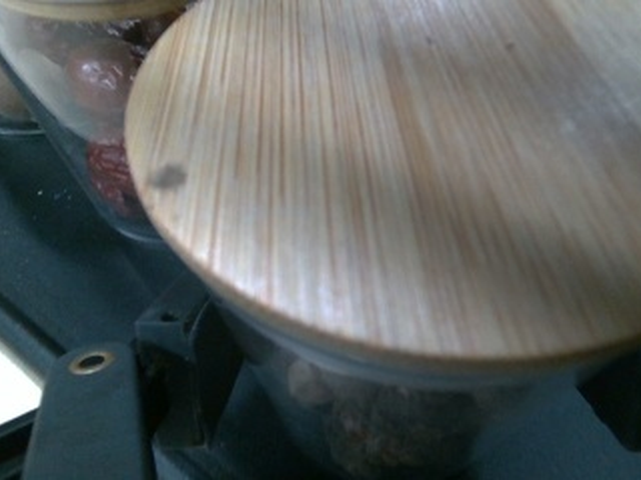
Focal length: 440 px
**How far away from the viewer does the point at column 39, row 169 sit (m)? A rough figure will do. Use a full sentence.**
The z-distance from the camera to the point at column 39, row 169 is 0.16 metres.

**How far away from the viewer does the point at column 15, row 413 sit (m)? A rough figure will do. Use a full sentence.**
The z-distance from the camera to the point at column 15, row 413 is 0.12 metres.

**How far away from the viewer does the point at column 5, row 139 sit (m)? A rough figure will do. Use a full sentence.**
The z-distance from the camera to the point at column 5, row 139 is 0.17 metres.

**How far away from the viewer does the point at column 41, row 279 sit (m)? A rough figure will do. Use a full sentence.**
The z-distance from the camera to the point at column 41, row 279 is 0.12 metres.

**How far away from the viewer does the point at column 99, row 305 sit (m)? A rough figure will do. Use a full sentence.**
The z-distance from the camera to the point at column 99, row 305 is 0.11 metres.

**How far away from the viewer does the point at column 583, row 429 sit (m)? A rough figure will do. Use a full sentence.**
The z-distance from the camera to the point at column 583, row 429 is 0.09 metres.

